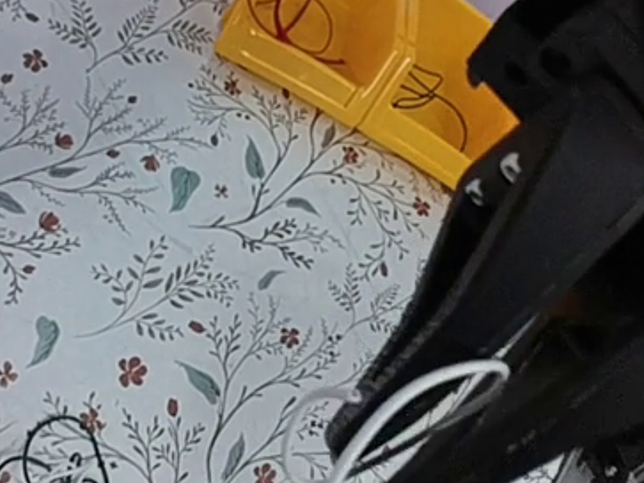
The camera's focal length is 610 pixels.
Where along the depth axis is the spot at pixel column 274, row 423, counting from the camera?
Approx. 342 mm.

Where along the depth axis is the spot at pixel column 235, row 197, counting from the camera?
Approx. 387 mm.

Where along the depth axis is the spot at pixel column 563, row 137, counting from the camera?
Approx. 93 mm.

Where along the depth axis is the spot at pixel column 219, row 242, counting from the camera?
Approx. 367 mm.

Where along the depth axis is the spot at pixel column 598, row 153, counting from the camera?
Approx. 92 mm.

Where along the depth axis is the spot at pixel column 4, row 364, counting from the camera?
Approx. 266 mm.

